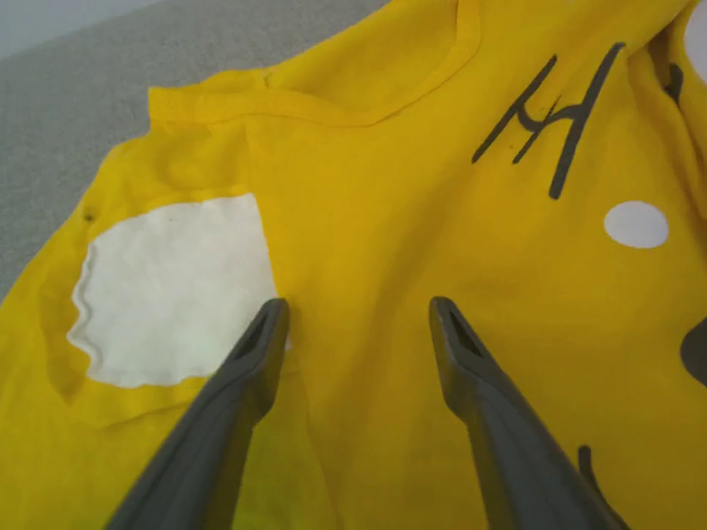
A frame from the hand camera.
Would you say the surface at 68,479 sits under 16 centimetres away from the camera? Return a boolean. true
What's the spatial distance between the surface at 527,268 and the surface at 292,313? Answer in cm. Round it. about 8 centimetres
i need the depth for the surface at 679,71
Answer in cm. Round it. about 13 centimetres
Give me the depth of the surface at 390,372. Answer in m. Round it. about 0.11 metres
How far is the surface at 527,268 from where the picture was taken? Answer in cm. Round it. about 12 centimetres
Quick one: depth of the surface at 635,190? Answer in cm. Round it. about 12 centimetres
